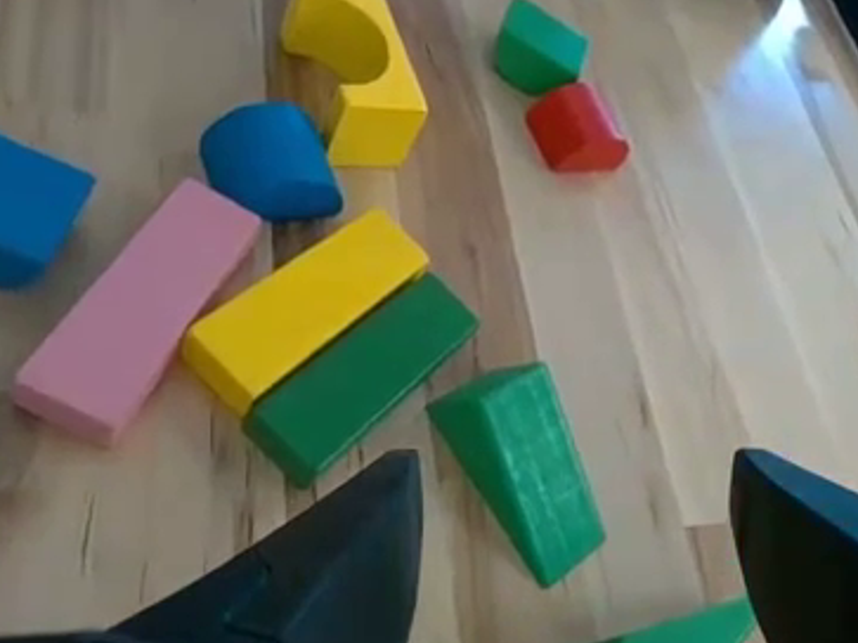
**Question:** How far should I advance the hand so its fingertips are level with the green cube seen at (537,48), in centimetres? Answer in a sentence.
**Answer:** The fingertips would come level with the green cube seen at (537,48) after a forward move of 24.2 cm.

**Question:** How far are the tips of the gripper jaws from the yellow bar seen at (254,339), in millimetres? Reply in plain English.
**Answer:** Straight-line range from the fingertips to the yellow bar seen at (254,339): 123 mm.

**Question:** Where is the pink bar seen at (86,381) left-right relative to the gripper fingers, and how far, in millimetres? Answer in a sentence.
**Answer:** Seen from the wrist camera, the pink bar seen at (86,381) is offset from the fingertips by 110 mm to the left.

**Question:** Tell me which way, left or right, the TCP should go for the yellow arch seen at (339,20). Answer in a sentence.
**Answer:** Aligning the TCP with the yellow arch seen at (339,20) requires a shift to the left.

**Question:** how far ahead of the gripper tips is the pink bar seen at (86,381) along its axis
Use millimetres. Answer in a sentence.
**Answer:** Ignoring sideways offset, the pink bar seen at (86,381) is ahead of the fingertips along the gripper's pointing direction by 67 mm.

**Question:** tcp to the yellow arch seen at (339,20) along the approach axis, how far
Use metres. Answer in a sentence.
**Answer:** The gripper's remaining advance to be level with the yellow arch seen at (339,20) is 0.191 m.

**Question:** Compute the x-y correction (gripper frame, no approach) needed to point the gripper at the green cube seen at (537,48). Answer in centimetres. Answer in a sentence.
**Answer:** The sideways and vertical offset from the gripper's axis to the green cube seen at (537,48) is 0.1 cm to the left and 6.0 cm up.

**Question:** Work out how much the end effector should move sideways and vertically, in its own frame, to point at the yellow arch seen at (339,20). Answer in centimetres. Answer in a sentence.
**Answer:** The in-plane displacement from the gripper axis to the yellow arch seen at (339,20) amounts to 7.1 cm to the left and 6.9 cm up.

